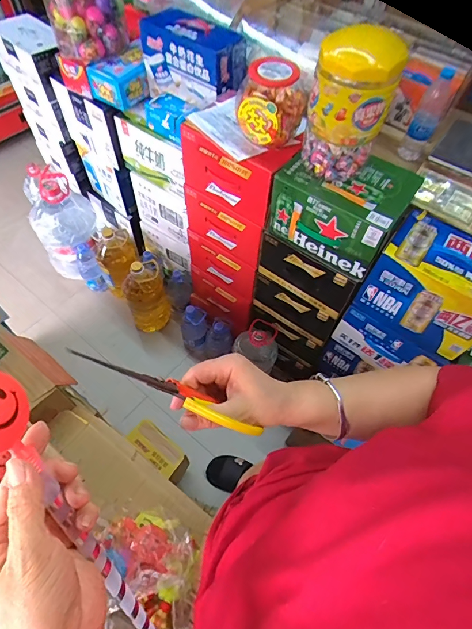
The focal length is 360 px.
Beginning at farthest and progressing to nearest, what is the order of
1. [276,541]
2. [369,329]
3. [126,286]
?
[126,286] → [369,329] → [276,541]

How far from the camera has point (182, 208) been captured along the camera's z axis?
4.090 ft

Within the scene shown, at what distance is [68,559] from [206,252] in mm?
1046

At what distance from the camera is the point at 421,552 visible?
207 millimetres

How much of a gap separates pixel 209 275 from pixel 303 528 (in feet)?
3.541

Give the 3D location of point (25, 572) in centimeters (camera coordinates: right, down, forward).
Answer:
(-12.3, 15.1, 21.3)

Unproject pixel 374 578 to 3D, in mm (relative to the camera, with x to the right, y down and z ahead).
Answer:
(82, 156, 216)

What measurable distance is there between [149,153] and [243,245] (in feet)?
1.466

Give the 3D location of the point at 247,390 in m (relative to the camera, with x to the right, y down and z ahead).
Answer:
(0.011, 0.073, 0.353)

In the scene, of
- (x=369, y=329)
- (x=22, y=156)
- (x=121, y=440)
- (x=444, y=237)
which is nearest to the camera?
(x=121, y=440)

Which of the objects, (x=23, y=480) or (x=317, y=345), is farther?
(x=317, y=345)

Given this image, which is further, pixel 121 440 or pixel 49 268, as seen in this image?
pixel 49 268

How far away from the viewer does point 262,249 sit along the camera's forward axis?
1.022 m

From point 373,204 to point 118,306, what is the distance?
124.8 cm

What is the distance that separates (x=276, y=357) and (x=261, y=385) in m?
1.062

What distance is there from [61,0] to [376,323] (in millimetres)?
1226

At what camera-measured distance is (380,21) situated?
3.904ft

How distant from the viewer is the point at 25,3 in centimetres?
207.9

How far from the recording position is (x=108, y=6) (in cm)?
103.3

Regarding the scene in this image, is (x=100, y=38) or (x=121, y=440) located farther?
(x=100, y=38)

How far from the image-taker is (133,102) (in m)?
1.141

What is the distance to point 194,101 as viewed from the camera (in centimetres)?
110.0

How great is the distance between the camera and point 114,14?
41.68 inches
